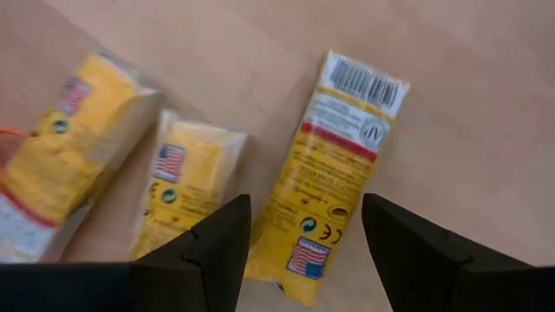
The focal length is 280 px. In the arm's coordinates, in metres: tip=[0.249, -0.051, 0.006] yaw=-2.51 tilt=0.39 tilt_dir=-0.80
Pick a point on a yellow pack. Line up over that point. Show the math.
Yellow pack: pixel (301, 224)
Where the gripper would land: (305, 204)
Gap right in the image ≈ -0.002 m
Gap up in the image ≈ -0.006 m
Image right, in the arm's axes = (cos(yaw), sin(yaw)) = (cos(-2.51), sin(-2.51)) = (-0.807, -0.590)
Image up, in the arm's axes = (-sin(yaw), cos(yaw)) = (0.590, -0.807)
Move = gap right × image right + gap up × image up = -0.002 × (-0.807, -0.590) + (-0.006) × (0.590, -0.807) = (-0.002, 0.006) m
Goal = tip + move = (0.249, -0.051) + (-0.002, 0.006) = (0.247, -0.045) m
Length of the move = √((-0.002)² + 0.006²) = 0.006 m
Lined up before moving (within 0.02 m)? 0.006 < 0.02, so yes
